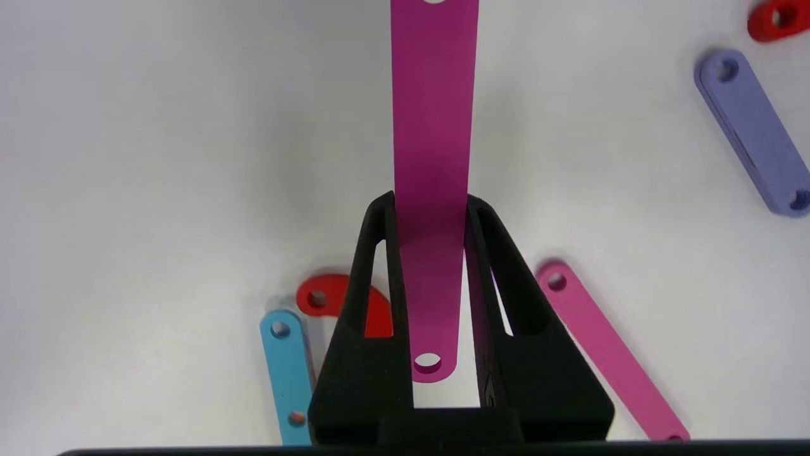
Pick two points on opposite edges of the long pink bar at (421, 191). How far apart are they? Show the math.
Physical size ≈ 2.0 cm
Endpoints: (395, 191), (466, 191)
Size in pixels = 466 - 395 = 71 px
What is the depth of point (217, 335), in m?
0.215
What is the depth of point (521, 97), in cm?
18.6
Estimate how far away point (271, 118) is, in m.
0.191
